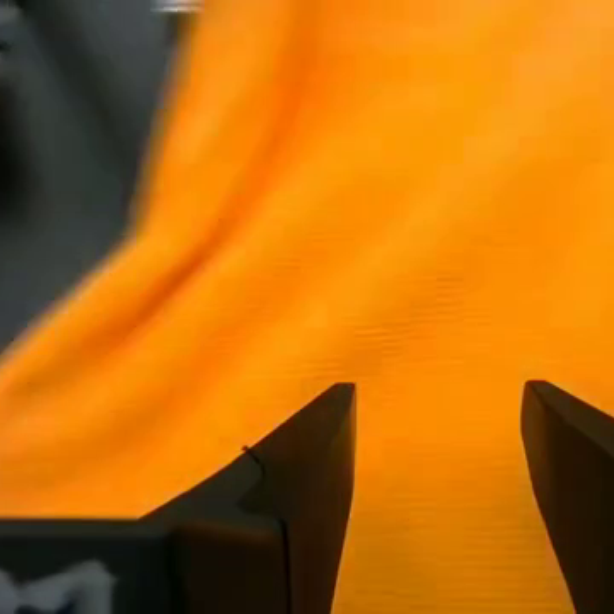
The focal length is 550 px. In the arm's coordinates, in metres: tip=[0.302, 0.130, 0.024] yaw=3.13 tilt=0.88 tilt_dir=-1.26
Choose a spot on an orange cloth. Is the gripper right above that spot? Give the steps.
Orange cloth: pixel (428, 232)
Going straight down, the gripper lands at: (473, 441)
Gap right in the image ≈ -0.009 m
Gap up in the image ≈ 0.065 m
Image right, in the arm's axes = (cos(yaw), sin(yaw)) = (cos(3.13), sin(3.13)) = (-1.000, 0.012)
Image up, in the arm's axes = (-sin(yaw), cos(yaw)) = (-0.012, -1.000)
Move = gap right × image right + gap up × image up = -0.009 × (-1.000, 0.012) + 0.065 × (-0.012, -1.000) = (0.008, -0.065) m
Target = tip + move = (0.302, 0.130) + (0.008, -0.065) = (0.310, 0.065) m
Distance to move = √(0.008² + (-0.065)²) = 0.065 m
Lined up (within 0.02 m)? 0.065 ≥ 0.02, so no
